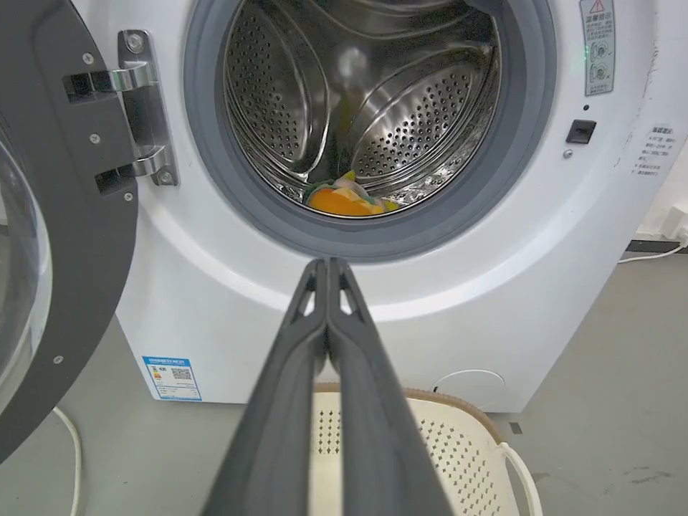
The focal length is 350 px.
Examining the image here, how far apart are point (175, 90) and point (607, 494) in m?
0.78

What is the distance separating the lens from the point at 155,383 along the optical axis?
1.765ft

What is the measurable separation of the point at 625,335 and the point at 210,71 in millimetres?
952

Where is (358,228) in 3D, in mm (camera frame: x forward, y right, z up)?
(455, 17, 38)

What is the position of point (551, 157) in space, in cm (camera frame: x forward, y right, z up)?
(34.9, 20.7, 10.1)

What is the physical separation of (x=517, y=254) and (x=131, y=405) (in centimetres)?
64.2

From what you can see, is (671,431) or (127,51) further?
(671,431)

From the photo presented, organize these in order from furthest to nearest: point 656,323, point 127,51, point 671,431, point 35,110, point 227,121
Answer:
point 656,323 → point 671,431 → point 227,121 → point 127,51 → point 35,110

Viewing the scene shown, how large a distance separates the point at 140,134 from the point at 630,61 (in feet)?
1.47

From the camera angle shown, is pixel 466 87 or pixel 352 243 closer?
pixel 352 243

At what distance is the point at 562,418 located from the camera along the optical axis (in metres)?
0.62

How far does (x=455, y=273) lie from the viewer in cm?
43.2

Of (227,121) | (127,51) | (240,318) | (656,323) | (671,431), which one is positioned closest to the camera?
(127,51)

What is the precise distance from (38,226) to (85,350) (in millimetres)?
148

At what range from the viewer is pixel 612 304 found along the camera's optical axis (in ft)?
2.82

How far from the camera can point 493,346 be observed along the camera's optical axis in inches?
19.08

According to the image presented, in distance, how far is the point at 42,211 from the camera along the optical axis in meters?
0.24

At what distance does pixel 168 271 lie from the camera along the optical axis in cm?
40.7

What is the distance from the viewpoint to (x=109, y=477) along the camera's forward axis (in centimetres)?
49.6

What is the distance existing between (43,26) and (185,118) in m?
0.13

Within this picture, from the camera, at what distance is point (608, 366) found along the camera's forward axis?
71.3 centimetres

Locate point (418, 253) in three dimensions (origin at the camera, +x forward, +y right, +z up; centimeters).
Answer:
(41.9, 8.7, 0.5)

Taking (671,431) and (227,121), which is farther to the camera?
(671,431)
